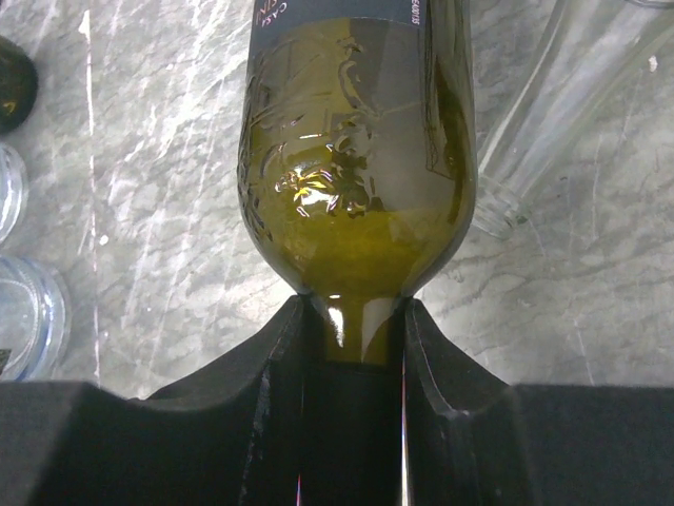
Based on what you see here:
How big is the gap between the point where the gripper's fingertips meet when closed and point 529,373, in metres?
0.106

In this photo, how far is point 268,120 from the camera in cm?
12.3

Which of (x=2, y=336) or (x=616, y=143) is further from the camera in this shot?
(x=2, y=336)

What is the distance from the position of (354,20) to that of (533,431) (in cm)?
11.4

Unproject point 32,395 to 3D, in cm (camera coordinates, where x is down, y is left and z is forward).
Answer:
(1.1, 2.2, 3.6)

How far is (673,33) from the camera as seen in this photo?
0.162 meters

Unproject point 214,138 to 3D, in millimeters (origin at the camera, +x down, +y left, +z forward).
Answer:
(-71, 75, 288)

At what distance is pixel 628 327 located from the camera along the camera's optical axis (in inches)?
7.51

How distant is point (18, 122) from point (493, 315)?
14.29 inches

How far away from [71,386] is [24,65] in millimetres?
398

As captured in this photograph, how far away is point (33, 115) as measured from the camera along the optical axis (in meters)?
0.355

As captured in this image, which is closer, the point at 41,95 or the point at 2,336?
the point at 2,336

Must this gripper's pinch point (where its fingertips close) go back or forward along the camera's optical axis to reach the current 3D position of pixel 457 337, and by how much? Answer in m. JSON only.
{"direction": "forward", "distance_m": 0.070}

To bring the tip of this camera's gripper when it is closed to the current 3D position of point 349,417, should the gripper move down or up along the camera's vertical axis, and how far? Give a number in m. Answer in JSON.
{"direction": "down", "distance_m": 0.022}

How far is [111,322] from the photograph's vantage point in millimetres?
303

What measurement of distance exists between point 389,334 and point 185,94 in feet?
0.806

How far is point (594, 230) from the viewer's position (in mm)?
200

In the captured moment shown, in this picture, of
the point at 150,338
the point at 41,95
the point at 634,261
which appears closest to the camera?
the point at 634,261

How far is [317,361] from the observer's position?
0.119 m

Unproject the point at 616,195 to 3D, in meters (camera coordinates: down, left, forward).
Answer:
(-0.026, -0.128, 0.198)

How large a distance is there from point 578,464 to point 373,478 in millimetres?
90

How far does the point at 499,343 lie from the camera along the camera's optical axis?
0.211 metres

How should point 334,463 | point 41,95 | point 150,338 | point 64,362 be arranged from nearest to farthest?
1. point 334,463
2. point 150,338
3. point 64,362
4. point 41,95

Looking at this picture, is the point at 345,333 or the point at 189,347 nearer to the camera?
the point at 345,333

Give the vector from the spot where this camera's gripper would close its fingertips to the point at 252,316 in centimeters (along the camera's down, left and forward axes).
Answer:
(1.8, 5.5, 11.5)

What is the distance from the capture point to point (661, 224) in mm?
190

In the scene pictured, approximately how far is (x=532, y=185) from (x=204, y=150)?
0.658 feet
